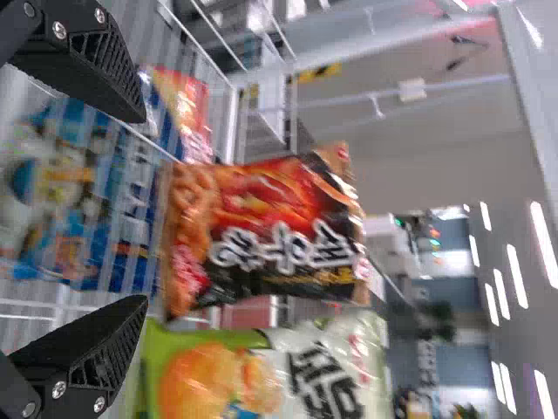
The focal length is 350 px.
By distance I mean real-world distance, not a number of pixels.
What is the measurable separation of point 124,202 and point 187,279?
0.407ft

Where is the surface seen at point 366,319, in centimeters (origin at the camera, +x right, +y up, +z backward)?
(8.2, -11.1, -33.7)

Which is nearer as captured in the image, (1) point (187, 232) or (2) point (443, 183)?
(1) point (187, 232)

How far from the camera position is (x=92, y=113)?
0.387 m

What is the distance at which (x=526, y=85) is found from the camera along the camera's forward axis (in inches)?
13.02

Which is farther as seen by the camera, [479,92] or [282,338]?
[479,92]

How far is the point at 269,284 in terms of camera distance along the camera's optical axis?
1.029 ft

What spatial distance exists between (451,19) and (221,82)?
0.304 m

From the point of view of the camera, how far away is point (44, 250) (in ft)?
1.172

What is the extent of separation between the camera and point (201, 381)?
0.275 meters

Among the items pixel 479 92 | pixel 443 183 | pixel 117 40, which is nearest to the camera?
pixel 117 40

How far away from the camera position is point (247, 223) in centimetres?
32.4

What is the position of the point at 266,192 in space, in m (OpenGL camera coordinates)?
(-0.016, 0.015, -0.335)

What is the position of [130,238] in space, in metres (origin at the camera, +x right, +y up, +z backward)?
(-0.164, -0.034, -0.367)

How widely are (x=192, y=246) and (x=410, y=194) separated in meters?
1.917

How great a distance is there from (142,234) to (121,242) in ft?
0.074

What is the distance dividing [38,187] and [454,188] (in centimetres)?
200.6

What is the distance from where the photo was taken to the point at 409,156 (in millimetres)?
1674

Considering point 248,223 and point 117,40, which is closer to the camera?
point 117,40

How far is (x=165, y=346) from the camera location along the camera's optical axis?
0.290 metres

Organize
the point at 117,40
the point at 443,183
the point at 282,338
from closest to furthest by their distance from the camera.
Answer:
the point at 117,40 < the point at 282,338 < the point at 443,183

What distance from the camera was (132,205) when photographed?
0.373 meters

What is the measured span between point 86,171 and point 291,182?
8.95 inches
